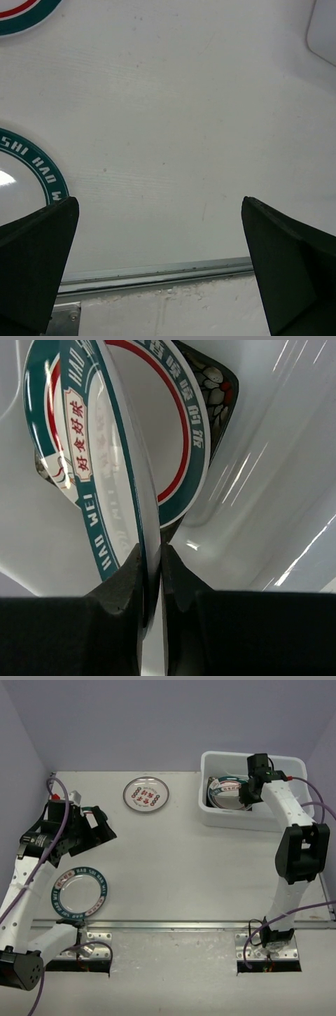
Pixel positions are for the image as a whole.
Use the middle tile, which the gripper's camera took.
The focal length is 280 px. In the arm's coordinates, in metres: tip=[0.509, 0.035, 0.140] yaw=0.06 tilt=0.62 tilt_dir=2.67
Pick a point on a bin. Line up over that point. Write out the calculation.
Bin: pixel (292, 466)
Spot straight below the gripper: (235, 466)
Gap right in the image ≈ 0.048 m
Gap up in the image ≈ 0.009 m
Image right, in the arm's axes = (cos(yaw), sin(yaw)) = (cos(0.06), sin(0.06)) = (0.998, 0.060)
Image up, in the arm's axes = (-sin(yaw), cos(yaw)) = (-0.060, 0.998)
Move = gap right × image right + gap up × image up = 0.048 × (0.998, 0.060) + 0.009 × (-0.060, 0.998) = (0.047, 0.012) m
Target = tip + move = (0.509, 0.035) + (0.047, 0.012) = (0.556, 0.047) m
Length of the move = √(0.047² + 0.012²) = 0.049 m
Lined up before moving (within 0.02 m)? 0.049 ≥ 0.02, so no
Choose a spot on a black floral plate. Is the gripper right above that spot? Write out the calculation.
Black floral plate: pixel (215, 389)
Spot straight below the gripper: (235, 466)
Gap right in the image ≈ -0.015 m
Gap up in the image ≈ 0.069 m
Image right, in the arm's axes = (cos(yaw), sin(yaw)) = (cos(0.06), sin(0.06)) = (0.998, 0.060)
Image up, in the arm's axes = (-sin(yaw), cos(yaw)) = (-0.060, 0.998)
Move = gap right × image right + gap up × image up = -0.015 × (0.998, 0.060) + 0.069 × (-0.060, 0.998) = (-0.019, 0.068) m
Target = tip + move = (0.509, 0.035) + (-0.019, 0.068) = (0.490, 0.103) m
Length of the move = √((-0.019)² + 0.068²) = 0.071 m
Lined up (within 0.02 m)? 0.071 ≥ 0.02, so no
